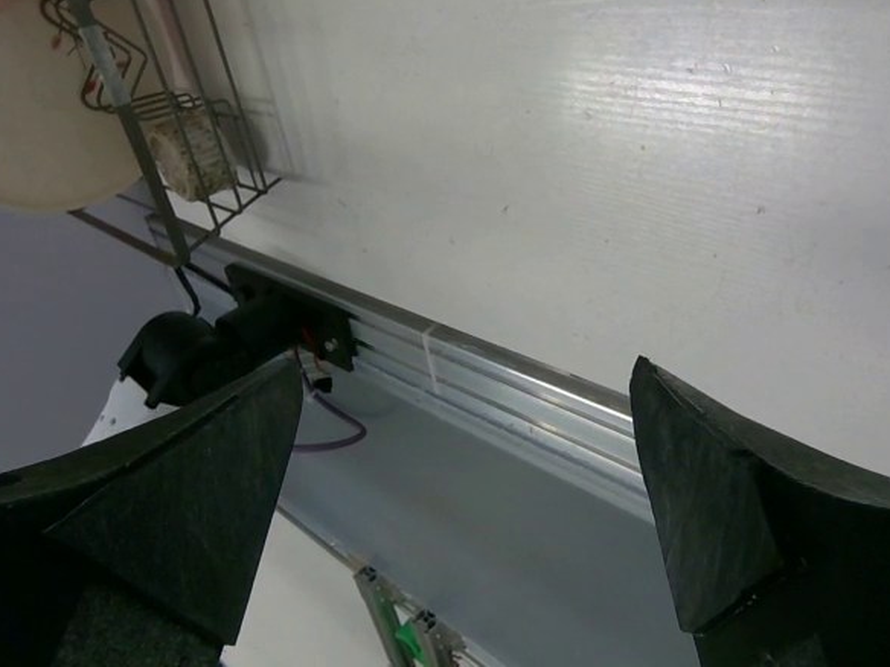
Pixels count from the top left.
Is the tool tip left of the dish rack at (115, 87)? True or false?
False
How far forward, along the gripper's axis, is the dish rack from the tips of the jaws?
246mm
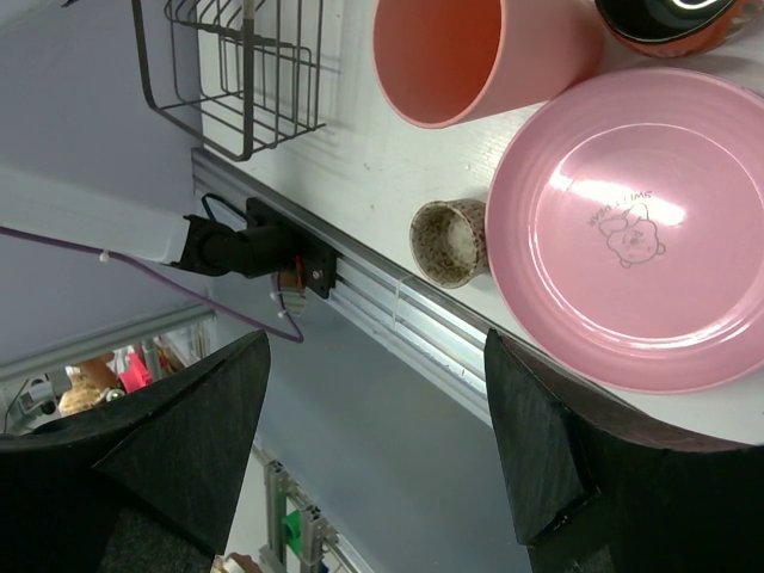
Is the tool tip left of the pink plate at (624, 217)? True or false?
True
How far forward, along the gripper's axis, is the rack at (245, 32) from the tips of the jaws?
310mm
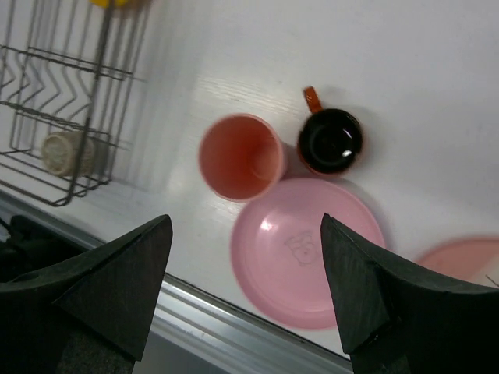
Is the tool tip left of the small speckled beige cup? True or false?
False
How far forward, along the gripper's axis, is the small speckled beige cup from the tips of the jaws?
244mm
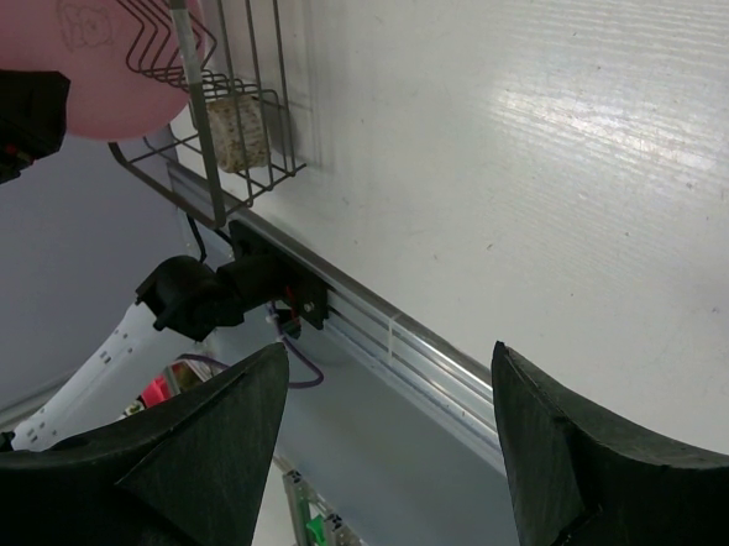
Is the tool tip left of the dish rack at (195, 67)? True or false?
False
How far forward, along the gripper's axis, is the dish rack from the tips of the jaws?
250mm
